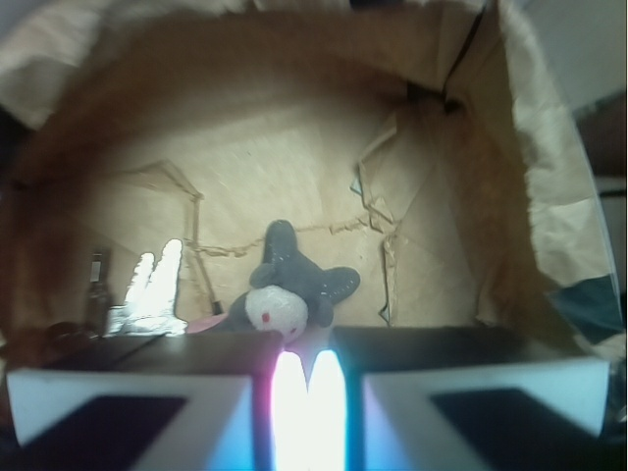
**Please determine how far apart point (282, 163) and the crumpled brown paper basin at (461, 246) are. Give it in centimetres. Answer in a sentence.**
The distance of point (282, 163) from the crumpled brown paper basin at (461, 246) is about 12.3 centimetres.

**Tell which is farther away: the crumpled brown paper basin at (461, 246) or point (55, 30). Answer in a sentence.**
When the crumpled brown paper basin at (461, 246) and point (55, 30) are compared by camera distance, the farther is the crumpled brown paper basin at (461, 246).

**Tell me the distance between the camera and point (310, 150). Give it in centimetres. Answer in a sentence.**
Point (310, 150) is at a depth of 19.2 centimetres.

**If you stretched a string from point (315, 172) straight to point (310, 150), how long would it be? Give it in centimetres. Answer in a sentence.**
The distance from point (315, 172) to point (310, 150) is 1.3 centimetres.

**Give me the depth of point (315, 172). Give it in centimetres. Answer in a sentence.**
The distance from the camera to point (315, 172) comes out to 19.3 centimetres.

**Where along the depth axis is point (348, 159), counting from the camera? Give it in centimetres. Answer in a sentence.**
Point (348, 159) is at a depth of 19.5 centimetres.

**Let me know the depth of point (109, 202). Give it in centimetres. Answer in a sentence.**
Along the camera's viewing axis, point (109, 202) is 17.6 centimetres out.

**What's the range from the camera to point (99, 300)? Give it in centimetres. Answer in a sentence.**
Point (99, 300) lies at roughly 17.5 centimetres from the camera.

